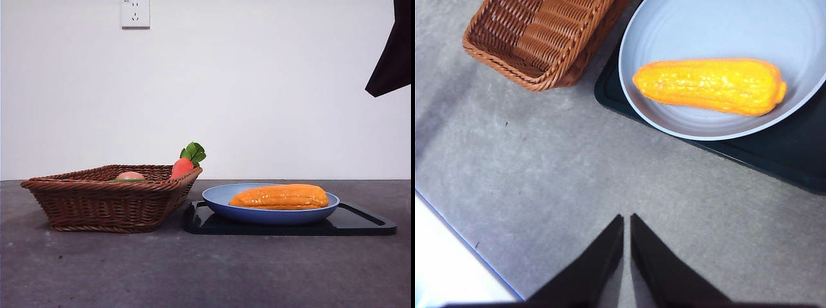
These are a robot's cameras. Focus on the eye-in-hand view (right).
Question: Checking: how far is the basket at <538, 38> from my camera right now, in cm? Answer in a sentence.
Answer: From the look of it, the basket at <538, 38> is 40.3 cm from the camera.

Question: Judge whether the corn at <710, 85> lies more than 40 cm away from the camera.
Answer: No

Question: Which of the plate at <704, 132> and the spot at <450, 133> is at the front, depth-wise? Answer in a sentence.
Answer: Comparing the plate at <704, 132> and the spot at <450, 133>, the smaller distance from the camera belongs to the plate at <704, 132>.

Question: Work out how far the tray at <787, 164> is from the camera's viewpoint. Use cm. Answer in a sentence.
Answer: From the viewpoint of this photo, the tray at <787, 164> is 24.0 cm away.

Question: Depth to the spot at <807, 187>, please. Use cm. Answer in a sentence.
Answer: Relative to the camera, the spot at <807, 187> sits at a depth of 22.8 cm.

